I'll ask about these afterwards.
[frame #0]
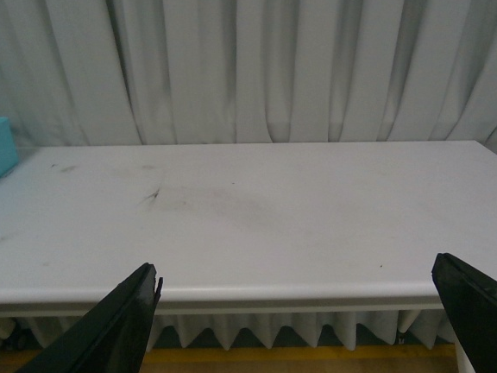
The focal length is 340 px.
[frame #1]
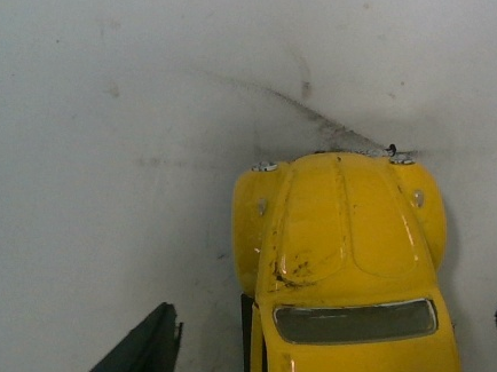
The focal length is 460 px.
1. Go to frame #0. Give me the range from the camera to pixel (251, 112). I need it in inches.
27.5 inches
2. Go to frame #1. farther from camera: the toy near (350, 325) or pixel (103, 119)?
pixel (103, 119)
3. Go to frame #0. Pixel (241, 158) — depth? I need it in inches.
28.7 inches
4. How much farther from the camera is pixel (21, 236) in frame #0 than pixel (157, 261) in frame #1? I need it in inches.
16.2 inches
